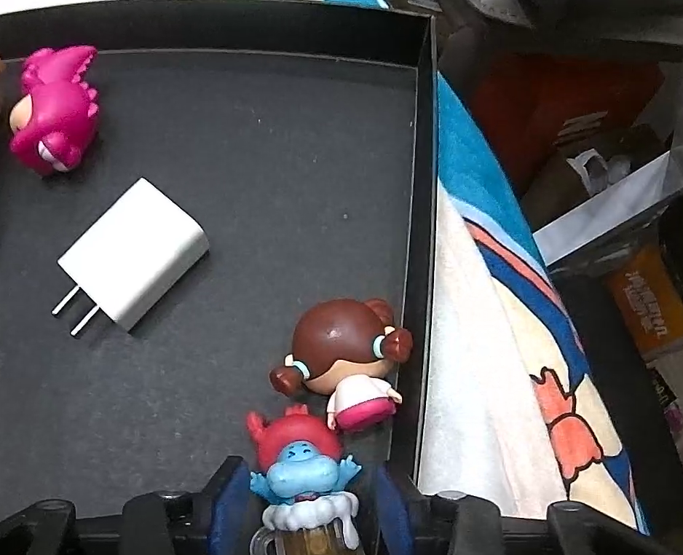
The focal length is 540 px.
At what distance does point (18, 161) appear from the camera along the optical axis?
218mm

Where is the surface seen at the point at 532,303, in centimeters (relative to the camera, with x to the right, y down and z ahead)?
(7.7, 0.9, 20.9)

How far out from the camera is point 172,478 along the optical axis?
0.17m

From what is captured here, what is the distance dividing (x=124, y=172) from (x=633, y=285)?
0.56 metres

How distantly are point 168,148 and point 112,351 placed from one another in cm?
9.1

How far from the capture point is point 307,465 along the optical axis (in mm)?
158

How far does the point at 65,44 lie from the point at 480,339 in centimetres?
24.5

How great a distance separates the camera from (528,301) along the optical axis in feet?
0.68

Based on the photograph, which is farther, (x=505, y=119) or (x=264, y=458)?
(x=505, y=119)

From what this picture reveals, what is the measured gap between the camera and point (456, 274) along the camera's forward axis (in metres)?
0.20

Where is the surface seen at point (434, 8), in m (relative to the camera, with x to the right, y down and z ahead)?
(0.128, -0.370, 0.670)

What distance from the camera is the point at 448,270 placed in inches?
8.00

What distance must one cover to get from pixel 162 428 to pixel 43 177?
0.419 feet

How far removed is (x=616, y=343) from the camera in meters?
0.47

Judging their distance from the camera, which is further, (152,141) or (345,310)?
(152,141)

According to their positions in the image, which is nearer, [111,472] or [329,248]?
[111,472]

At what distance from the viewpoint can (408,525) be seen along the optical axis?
3.72 inches

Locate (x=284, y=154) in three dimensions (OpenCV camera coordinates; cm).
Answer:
(-2.4, -5.2, 22.5)

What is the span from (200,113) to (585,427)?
0.684ft

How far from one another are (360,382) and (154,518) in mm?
94

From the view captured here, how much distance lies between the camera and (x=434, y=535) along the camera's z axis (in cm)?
9.0

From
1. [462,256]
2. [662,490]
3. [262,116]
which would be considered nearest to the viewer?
[462,256]

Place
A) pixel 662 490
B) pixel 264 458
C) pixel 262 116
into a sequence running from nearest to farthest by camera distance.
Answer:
pixel 264 458, pixel 262 116, pixel 662 490
